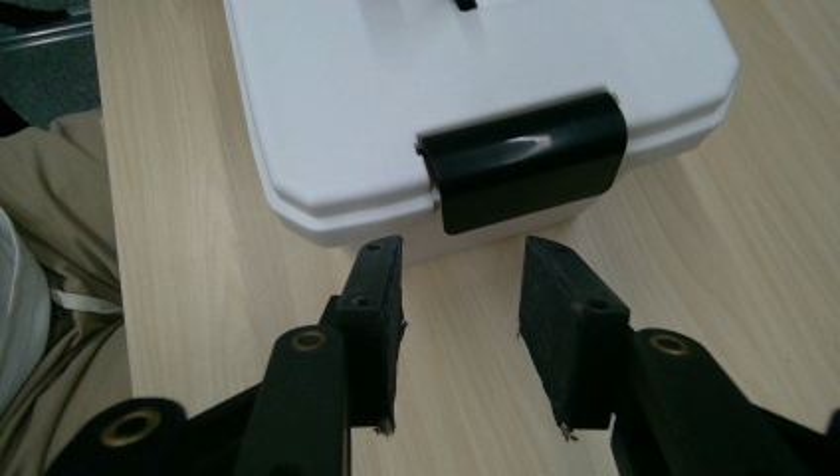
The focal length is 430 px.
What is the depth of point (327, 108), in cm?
14.8
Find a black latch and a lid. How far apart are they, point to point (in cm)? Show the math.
Black latch: pixel (531, 161), depth ≈ 14.3 cm
Lid: pixel (369, 74), depth ≈ 15.1 cm
Difference in the image plane ≈ 6.4 cm
Depth difference = 15.1 - 14.3 = 0.8 cm
Distance = sqrt(difference in the image plane^2 + depth difference^2) = sqrt(6.4^2 + 0.8^2) = 6.4 cm
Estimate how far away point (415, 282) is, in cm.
27.8
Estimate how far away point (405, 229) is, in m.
0.161
